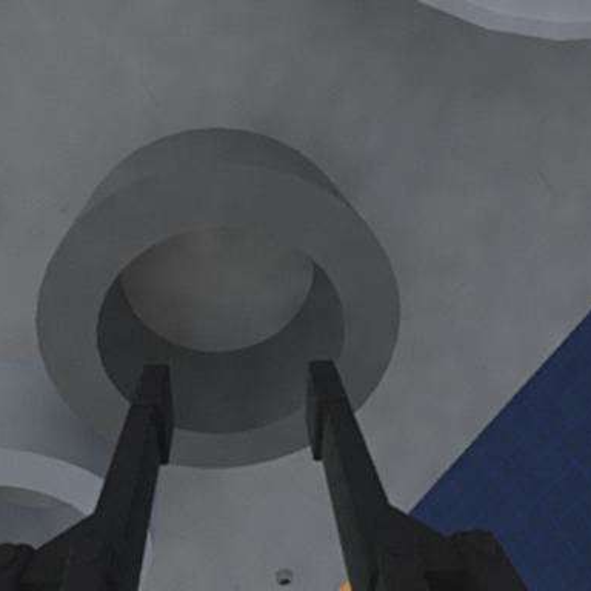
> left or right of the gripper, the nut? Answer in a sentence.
With the gripper as reference, the nut sits to the right.
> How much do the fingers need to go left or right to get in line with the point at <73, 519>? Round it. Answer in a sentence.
Lining my fingers up with the point at <73, 519> takes a sideways move of 0.08 meters to the left.
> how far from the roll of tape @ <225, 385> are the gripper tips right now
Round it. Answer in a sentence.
Measured from the fingertips, the roll of tape @ <225, 385> is 0.05 meters away.
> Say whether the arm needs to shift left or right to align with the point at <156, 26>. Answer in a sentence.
With the gripper as reference, the point at <156, 26> sits to the left.
